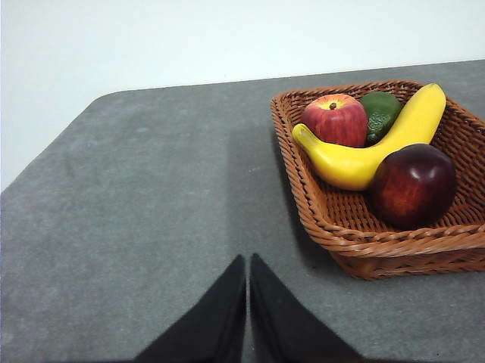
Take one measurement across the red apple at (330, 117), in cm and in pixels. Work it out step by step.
True size: about 6.5 cm
Opposite edges: (303, 112), (367, 124)
Size in pixels = sqrt((367 - 303)^2 + (124 - 112)^2) = 65 px
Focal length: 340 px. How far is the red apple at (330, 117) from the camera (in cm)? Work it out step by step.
Depth = focal length * true size / size in pixels = 340 * 6.5 / 65 = 34.0 cm
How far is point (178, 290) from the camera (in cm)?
26.5
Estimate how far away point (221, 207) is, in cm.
35.0
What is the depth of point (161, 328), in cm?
23.9
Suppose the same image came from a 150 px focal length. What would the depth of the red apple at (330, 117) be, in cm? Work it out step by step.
Depth = focal length * true size / size in pixels = 150 * 6.5 / 65 = 15.0 cm
